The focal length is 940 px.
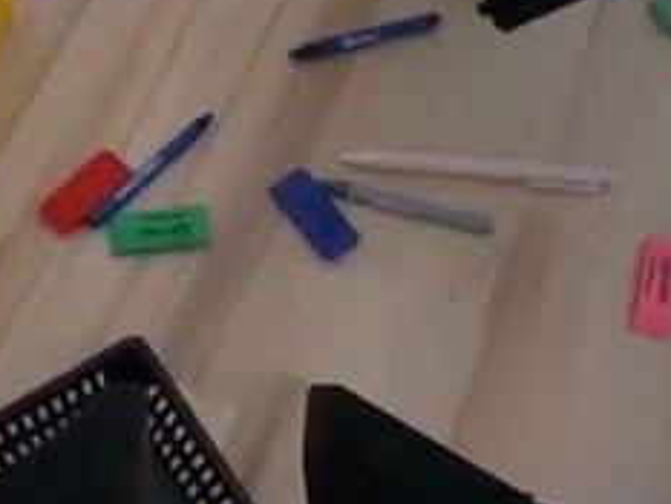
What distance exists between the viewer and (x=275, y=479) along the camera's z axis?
16.50 inches

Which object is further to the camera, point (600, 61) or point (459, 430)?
point (600, 61)

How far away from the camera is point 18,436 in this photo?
364 millimetres

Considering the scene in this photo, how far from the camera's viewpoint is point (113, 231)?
44.3 cm

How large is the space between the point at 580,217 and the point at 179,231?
0.679 feet

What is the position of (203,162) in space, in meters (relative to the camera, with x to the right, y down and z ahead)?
(-0.068, -0.045, 0.473)

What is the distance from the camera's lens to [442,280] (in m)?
0.48

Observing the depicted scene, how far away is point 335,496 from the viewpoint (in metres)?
0.09

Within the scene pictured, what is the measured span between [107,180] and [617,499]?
281 millimetres

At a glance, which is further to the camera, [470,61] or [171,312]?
[470,61]

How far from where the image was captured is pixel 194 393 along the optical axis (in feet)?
1.40

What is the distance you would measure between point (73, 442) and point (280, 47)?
1.463ft

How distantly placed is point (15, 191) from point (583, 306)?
11.26 inches

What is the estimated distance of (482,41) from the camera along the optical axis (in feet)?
1.77

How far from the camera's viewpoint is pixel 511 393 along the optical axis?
463mm

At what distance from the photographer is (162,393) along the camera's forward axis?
0.37 meters

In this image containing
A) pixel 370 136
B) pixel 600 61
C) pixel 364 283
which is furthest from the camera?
pixel 600 61

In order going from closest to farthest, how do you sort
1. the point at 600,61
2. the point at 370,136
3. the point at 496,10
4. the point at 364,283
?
the point at 496,10 → the point at 364,283 → the point at 370,136 → the point at 600,61

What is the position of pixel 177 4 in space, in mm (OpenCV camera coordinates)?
(-87, -136, 507)

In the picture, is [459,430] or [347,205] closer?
[459,430]

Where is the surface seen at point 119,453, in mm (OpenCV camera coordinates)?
(-20, 18, 83)

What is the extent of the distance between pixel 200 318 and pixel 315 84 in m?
0.15

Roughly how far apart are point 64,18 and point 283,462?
0.26 m
